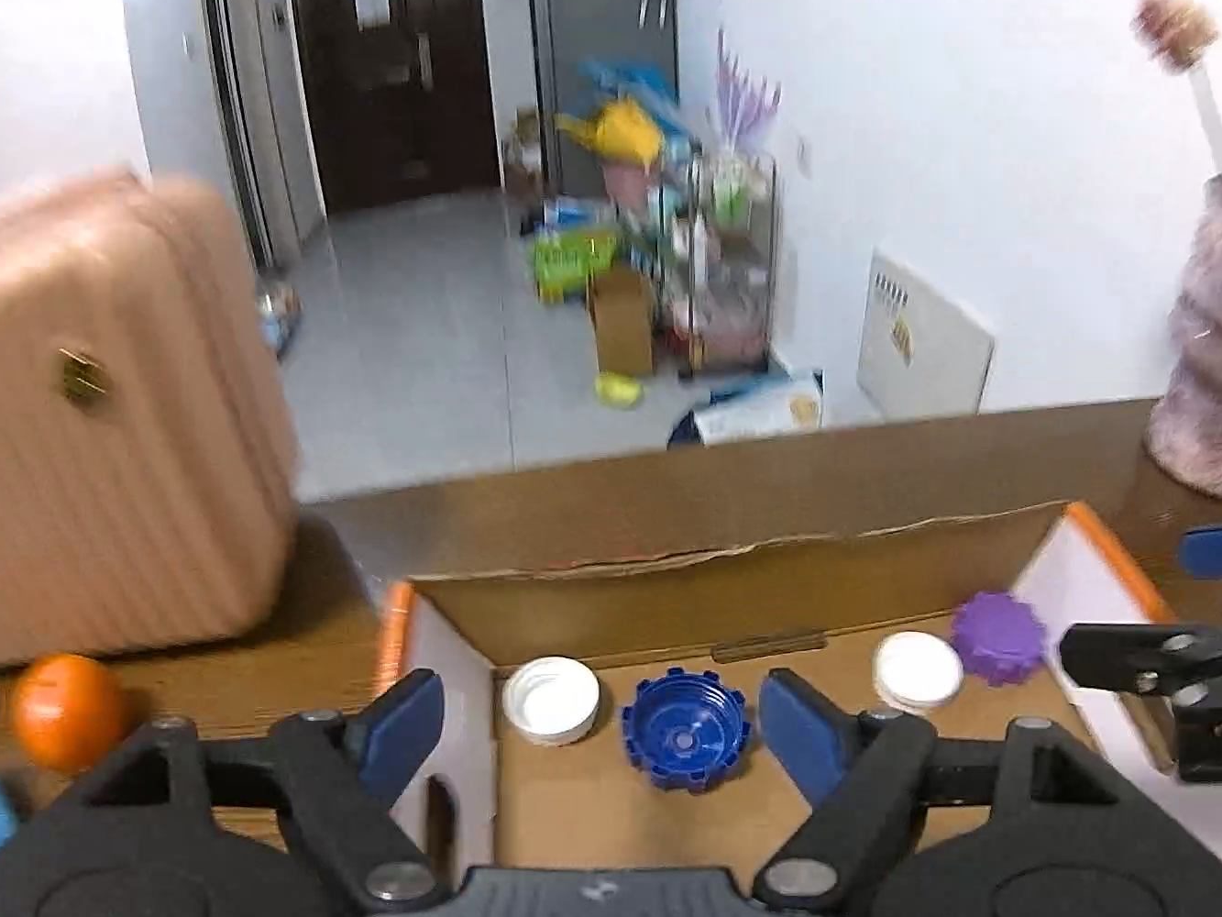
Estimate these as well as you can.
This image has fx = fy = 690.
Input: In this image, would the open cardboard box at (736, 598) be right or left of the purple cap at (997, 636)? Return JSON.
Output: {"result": "left"}
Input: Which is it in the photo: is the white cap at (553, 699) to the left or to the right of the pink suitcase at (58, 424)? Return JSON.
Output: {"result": "right"}
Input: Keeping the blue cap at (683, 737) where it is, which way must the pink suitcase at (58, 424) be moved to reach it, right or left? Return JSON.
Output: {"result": "right"}
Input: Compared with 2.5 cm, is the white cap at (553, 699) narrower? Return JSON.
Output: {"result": false}
